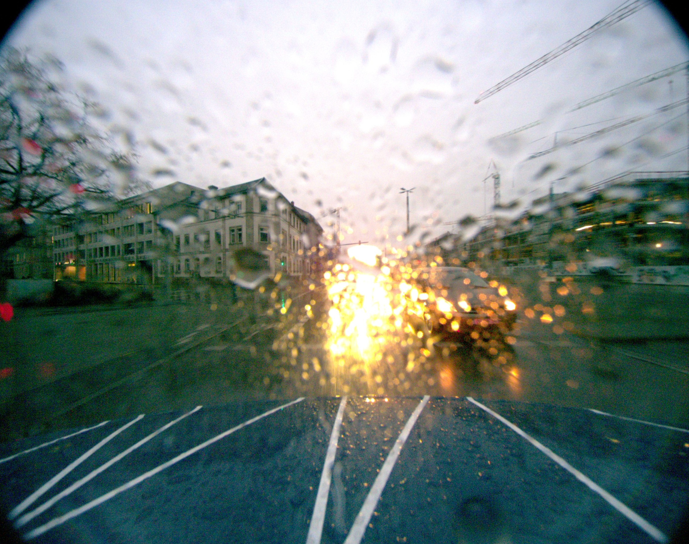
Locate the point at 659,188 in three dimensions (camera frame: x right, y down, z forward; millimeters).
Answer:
(54564, -14376, 42022)

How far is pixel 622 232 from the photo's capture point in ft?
144

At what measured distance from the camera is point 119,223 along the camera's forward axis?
48.6m

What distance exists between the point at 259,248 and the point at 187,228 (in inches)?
596

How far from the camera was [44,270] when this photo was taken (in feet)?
241

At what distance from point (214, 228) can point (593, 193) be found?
2636 inches

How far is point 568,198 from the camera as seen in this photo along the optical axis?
182 feet

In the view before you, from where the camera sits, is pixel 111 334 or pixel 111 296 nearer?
pixel 111 334

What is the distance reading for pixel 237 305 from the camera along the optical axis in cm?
1884

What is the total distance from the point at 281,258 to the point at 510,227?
7132 cm

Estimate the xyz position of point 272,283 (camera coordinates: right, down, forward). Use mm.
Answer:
(-9527, 1542, 32372)

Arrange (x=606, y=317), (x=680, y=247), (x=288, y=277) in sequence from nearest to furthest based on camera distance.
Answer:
(x=606, y=317) < (x=288, y=277) < (x=680, y=247)

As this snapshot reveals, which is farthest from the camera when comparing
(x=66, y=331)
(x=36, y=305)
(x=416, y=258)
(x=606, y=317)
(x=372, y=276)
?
(x=416, y=258)

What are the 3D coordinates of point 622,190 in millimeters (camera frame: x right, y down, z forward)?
(48754, -14286, 42561)

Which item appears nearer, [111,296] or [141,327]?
[141,327]

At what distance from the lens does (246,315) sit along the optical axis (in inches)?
385

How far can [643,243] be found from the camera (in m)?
44.8

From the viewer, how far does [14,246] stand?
63.3ft

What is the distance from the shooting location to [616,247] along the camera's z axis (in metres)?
41.9

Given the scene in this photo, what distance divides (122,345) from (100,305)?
9699 mm

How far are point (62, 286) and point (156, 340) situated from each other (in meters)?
19.1

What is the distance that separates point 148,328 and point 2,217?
28.6 metres

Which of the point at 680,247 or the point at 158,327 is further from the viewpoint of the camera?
the point at 680,247
